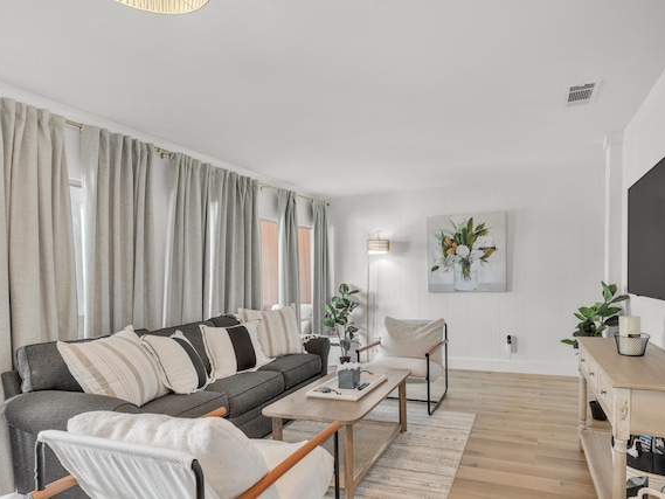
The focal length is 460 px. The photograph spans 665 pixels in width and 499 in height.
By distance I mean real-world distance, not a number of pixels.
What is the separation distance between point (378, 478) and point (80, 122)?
125 inches

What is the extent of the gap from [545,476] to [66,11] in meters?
3.65

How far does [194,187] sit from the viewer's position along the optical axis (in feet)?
13.9

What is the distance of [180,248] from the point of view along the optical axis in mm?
4037

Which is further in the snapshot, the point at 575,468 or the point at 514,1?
the point at 575,468

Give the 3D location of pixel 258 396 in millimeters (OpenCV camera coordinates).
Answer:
(-547, 1092, 3413)

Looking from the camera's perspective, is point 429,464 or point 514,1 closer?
point 514,1

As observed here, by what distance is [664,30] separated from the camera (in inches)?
87.9

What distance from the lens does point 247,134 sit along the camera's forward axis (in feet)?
12.5

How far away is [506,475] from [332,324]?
351 cm

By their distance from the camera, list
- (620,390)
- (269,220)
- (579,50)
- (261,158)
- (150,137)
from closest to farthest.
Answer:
(620,390) < (579,50) < (150,137) < (261,158) < (269,220)

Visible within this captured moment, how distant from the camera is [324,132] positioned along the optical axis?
379 cm

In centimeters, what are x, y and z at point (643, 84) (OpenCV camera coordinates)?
(193, -102, 286)

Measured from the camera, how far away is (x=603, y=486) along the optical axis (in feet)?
8.13

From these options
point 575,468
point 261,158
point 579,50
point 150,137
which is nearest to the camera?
point 579,50

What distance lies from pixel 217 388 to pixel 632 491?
8.31 ft

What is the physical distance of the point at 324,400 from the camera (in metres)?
3.10

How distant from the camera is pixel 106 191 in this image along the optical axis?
133 inches

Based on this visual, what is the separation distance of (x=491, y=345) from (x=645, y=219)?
3.65m

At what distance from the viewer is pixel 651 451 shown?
239cm

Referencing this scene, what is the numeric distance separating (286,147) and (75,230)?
188 cm

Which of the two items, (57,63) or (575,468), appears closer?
(57,63)

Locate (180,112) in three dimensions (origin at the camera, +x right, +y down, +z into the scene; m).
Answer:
(-1.09, -0.98, 3.29)
